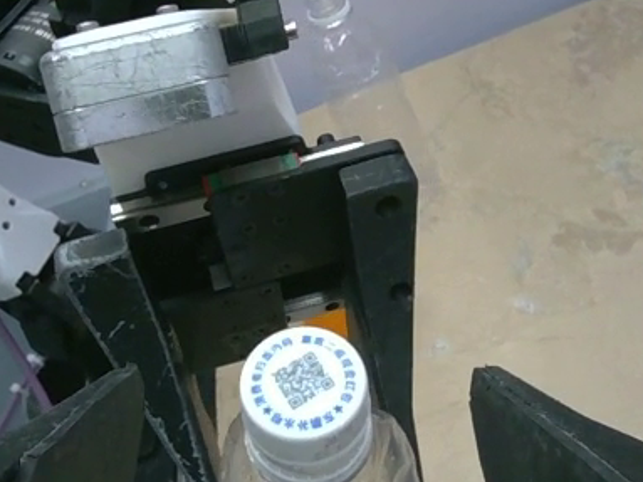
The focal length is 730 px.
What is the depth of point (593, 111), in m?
0.63
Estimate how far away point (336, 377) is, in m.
0.17
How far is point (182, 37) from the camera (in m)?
0.17
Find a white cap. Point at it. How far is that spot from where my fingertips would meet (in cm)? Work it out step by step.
Where the fingertips would meet: pixel (306, 382), depth: about 14.6 cm
White cap: pixel (303, 373), depth: about 16.6 cm
Forward = object depth - fingertip depth = 16.6 - 14.6 = 2.0 cm
Right of the fingertips: about -0.1 cm
Down from the fingertips: about 0.3 cm
Straight-line distance = sqrt(forward^2 + right^2 + down^2) = sqrt(2.0^2 + (-0.1)^2 + 0.3^2) = 2.0 cm
